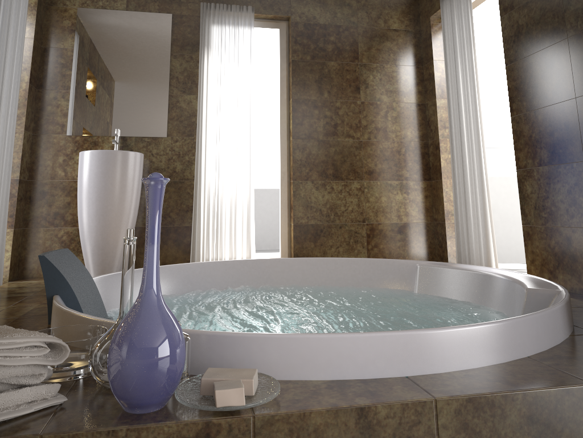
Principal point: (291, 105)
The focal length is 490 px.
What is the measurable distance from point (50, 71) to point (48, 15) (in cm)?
48

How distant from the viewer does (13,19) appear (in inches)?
129

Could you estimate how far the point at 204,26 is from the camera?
426 cm

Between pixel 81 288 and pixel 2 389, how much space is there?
90 cm

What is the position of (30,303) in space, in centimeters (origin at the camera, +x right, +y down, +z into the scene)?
(-138, 104, 261)

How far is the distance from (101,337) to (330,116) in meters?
3.46

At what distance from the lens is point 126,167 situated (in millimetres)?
3542

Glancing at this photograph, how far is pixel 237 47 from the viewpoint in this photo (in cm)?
428

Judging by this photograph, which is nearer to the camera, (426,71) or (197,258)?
(197,258)

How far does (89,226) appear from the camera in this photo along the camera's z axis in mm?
3427

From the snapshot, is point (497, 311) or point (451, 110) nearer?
point (497, 311)

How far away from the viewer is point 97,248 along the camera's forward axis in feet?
11.2

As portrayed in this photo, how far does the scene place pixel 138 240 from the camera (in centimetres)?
383

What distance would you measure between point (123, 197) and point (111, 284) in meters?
1.53

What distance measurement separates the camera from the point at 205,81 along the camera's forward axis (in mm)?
4189

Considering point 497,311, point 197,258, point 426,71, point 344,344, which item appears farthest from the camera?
point 426,71

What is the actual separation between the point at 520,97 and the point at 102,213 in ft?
9.66

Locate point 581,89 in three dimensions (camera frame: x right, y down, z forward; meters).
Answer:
(1.62, -0.09, 2.74)

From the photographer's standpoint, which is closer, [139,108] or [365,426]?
[365,426]

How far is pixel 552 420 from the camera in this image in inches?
36.7

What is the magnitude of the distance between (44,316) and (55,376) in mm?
757

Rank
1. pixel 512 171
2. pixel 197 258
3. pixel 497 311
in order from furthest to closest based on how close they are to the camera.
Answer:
pixel 512 171 → pixel 197 258 → pixel 497 311

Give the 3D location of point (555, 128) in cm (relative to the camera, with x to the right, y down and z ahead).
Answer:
(157, 14, 293)
